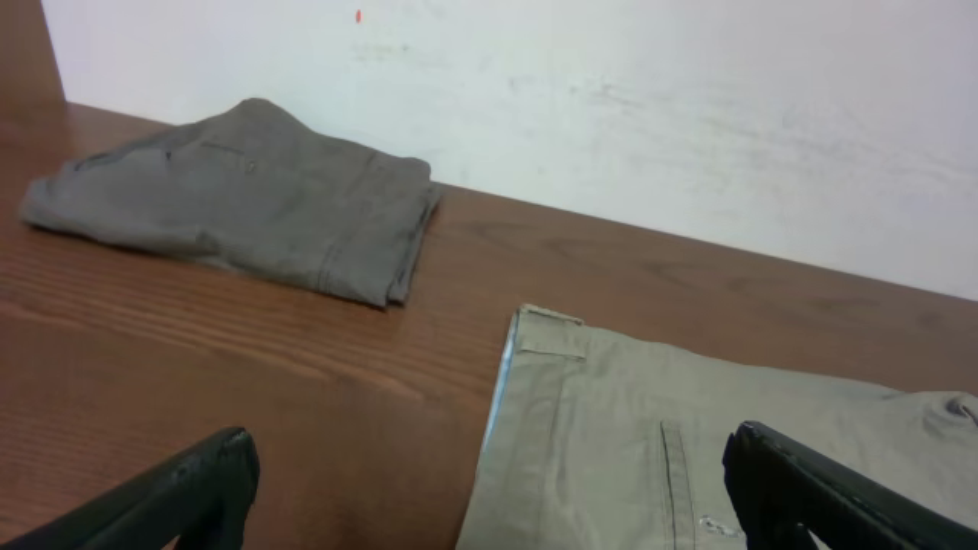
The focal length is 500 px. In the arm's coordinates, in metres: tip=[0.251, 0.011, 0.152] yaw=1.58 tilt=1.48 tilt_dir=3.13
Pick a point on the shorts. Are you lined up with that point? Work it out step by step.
Shorts: at (689, 443)
Where the gripper would land if it went straight down: below the image
Offset right in the image: about 0.164 m
Offset up in the image: about 0.151 m
Image right, in the arm's axes = (cos(yaw), sin(yaw)) = (cos(1.58), sin(1.58)) = (-0.009, 1.000)
Image up, in the arm's axes = (-sin(yaw), cos(yaw)) = (-1.000, -0.009)
Move = offset right * image right + offset up * image up = 0.164 * (-0.009, 1.000) + 0.151 * (-1.000, -0.009) = (-0.152, 0.163) m
New position = tip + move = (0.251, 0.011) + (-0.152, 0.163) = (0.099, 0.174) m
Length of the move = sqrt((-0.152)^2 + 0.163^2) = 0.223 m
Lined up (within 0.02 m)? 0.223 >= 0.02, so no
